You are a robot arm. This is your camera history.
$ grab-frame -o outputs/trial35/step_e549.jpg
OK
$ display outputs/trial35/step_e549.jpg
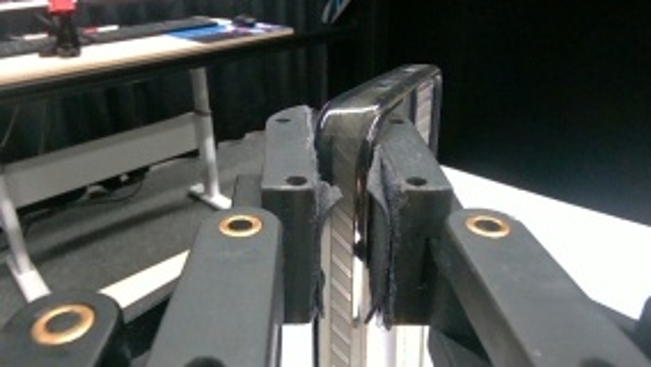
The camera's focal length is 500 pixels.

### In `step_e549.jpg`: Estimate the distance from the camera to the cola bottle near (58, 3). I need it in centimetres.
~115.9 cm

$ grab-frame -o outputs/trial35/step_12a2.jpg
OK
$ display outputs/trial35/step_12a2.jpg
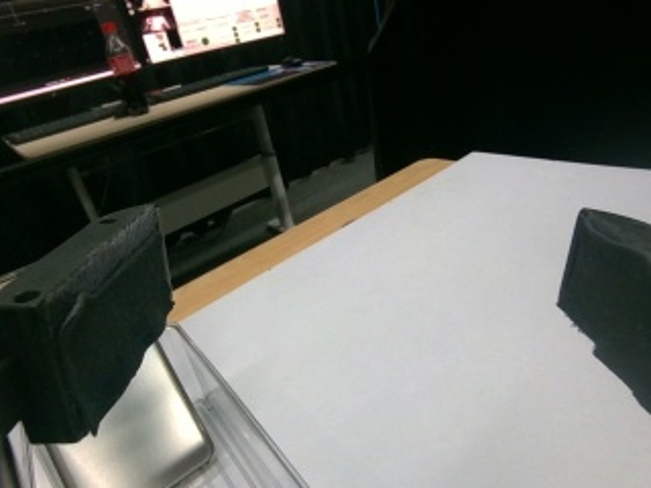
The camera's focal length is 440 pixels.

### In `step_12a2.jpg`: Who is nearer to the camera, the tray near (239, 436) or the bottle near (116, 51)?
the tray

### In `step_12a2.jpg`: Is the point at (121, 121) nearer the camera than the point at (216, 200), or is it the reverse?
the point at (121, 121)

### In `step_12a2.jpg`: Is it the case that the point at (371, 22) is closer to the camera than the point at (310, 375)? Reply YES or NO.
NO

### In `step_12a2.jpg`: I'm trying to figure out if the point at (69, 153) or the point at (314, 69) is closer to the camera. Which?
the point at (69, 153)

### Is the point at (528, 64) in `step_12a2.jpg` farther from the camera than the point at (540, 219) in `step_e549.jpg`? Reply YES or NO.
YES

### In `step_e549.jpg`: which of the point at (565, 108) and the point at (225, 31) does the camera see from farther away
the point at (225, 31)

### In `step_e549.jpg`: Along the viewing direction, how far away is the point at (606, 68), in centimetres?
~115.7 cm

